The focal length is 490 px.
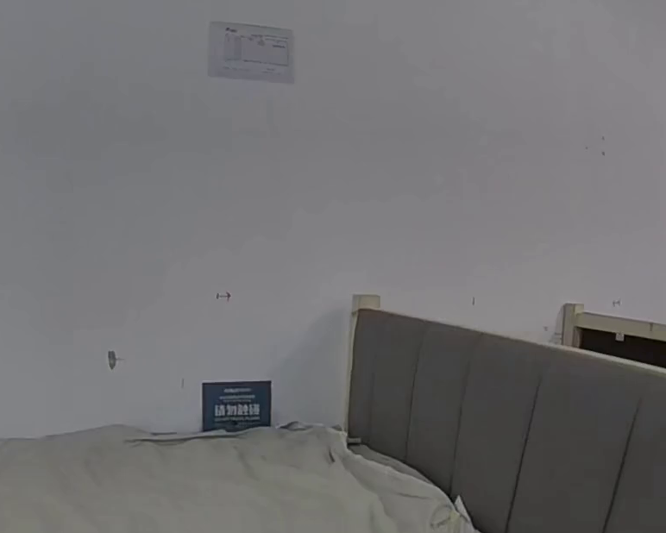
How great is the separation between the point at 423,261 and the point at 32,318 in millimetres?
1030

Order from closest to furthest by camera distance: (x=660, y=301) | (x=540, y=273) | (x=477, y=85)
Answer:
1. (x=477, y=85)
2. (x=540, y=273)
3. (x=660, y=301)

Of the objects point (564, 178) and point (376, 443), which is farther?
point (564, 178)

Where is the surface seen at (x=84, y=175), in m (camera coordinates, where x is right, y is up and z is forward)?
(-0.571, 0.229, 1.042)

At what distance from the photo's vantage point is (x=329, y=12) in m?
1.273

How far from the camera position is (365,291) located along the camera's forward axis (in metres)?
1.303

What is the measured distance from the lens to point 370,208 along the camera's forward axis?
1.310 meters

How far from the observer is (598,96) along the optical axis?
166.6 cm

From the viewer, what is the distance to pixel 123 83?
3.531ft

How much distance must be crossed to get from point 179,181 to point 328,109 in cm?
43.4

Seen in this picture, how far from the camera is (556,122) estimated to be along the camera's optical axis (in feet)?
5.165

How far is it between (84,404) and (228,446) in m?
0.375

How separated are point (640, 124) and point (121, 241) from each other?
6.500 feet

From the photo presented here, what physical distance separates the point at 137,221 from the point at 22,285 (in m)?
0.315

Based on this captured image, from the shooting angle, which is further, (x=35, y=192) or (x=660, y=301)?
(x=660, y=301)

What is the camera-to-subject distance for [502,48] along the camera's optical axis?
1.492 m

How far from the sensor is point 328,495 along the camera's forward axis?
0.740 meters

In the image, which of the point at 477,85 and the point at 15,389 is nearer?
the point at 15,389

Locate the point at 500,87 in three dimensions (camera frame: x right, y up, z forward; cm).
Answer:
(55.0, 57.7, 148.4)

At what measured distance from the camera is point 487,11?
1475mm

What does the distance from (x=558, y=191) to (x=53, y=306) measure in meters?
1.562

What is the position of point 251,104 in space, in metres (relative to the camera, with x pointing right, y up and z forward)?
(-0.193, 0.412, 1.192)

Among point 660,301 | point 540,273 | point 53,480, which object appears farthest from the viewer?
point 660,301
